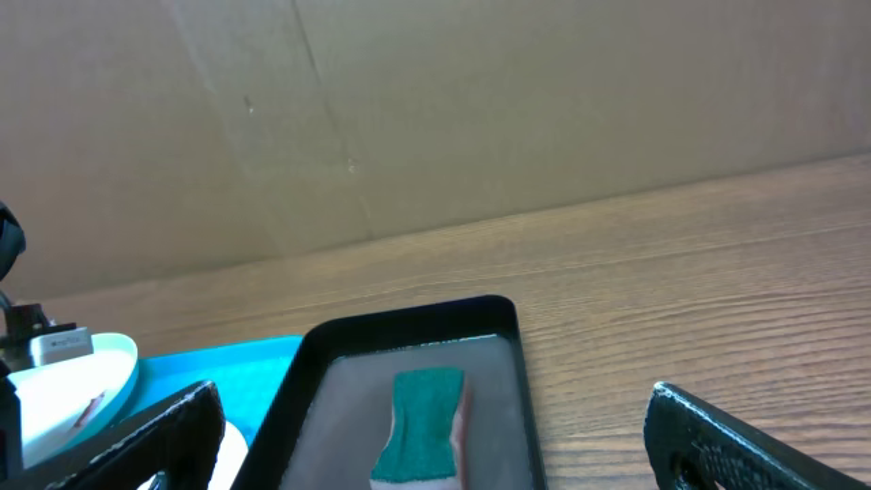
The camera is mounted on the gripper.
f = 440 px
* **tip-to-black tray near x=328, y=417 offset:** 83 mm left, 201 mm down and 189 mm forward
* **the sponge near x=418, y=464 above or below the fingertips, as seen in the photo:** below
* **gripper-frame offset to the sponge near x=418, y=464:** 8 mm left, 151 mm down and 107 mm forward
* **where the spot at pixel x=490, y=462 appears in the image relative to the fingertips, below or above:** below
